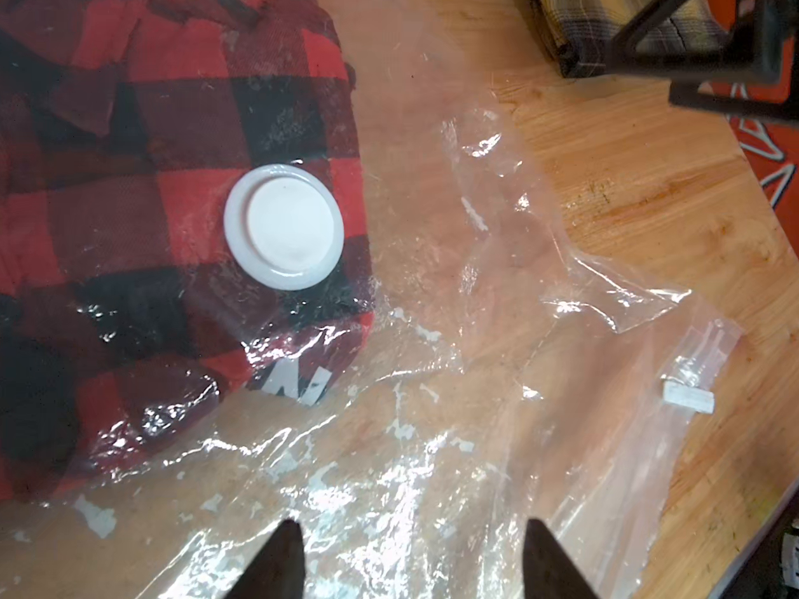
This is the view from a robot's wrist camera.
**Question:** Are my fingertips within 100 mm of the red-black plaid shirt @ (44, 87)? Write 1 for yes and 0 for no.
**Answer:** 0

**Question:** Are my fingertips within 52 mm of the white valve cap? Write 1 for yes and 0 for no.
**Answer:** 0

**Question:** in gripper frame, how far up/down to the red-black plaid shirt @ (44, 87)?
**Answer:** up: 83 mm

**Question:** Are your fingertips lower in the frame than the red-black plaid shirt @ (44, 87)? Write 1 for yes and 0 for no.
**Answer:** 1

